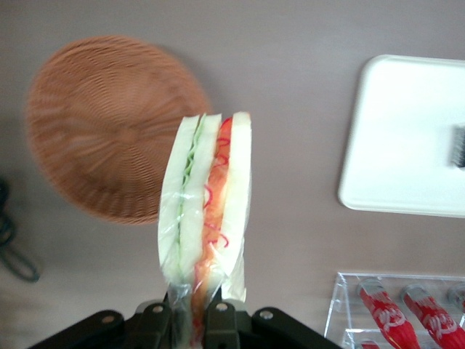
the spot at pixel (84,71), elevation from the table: 1.2 inches
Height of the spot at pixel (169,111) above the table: 0.7 inches
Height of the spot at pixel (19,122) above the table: 0.0 inches
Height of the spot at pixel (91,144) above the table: 0.6 inches
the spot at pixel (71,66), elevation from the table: 1.7 inches
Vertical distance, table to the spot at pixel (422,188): 0.0 inches
